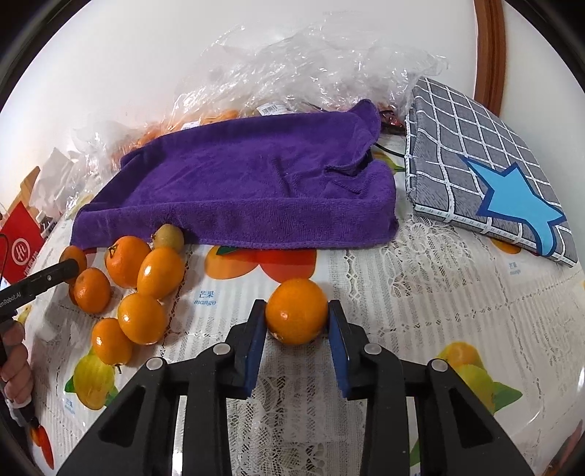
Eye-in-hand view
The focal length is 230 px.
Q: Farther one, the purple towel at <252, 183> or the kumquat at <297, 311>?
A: the purple towel
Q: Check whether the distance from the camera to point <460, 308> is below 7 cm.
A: nope
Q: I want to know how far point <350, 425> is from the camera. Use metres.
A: ~0.084 m
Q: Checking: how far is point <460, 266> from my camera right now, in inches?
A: ~5.3 in
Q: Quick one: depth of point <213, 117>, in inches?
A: ~12.8 in
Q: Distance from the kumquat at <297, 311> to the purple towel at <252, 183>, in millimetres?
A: ~155 mm
